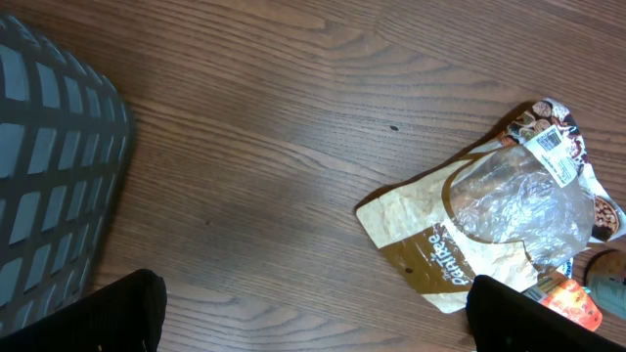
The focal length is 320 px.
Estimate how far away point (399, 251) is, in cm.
30.3
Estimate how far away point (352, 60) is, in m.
0.310
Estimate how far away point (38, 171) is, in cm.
15.7
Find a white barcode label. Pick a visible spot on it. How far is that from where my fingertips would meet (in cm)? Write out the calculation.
Where the fingertips would meet: at (310, 289), depth ~ 9.5 cm
White barcode label: at (546, 146), depth ~ 28.6 cm
Ahead = object depth - fingertip depth = 28.6 - 9.5 = 19.1 cm
Right of the fingertips ~ 21.2 cm
Down from the fingertips ~ -6.2 cm
Distance = sqrt(ahead**2 + right**2 + down**2) = sqrt(19.1**2 + 21.2**2 + (-6.2)**2) = 29.2 cm
